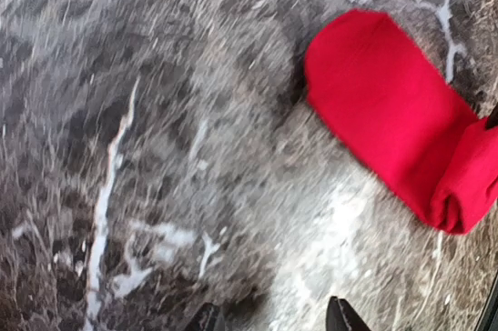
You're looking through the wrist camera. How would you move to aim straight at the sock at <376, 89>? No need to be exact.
0.05 m to the right and 0.05 m up, then it's aligned.
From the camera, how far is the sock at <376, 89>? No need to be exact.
The depth is 0.15 m.
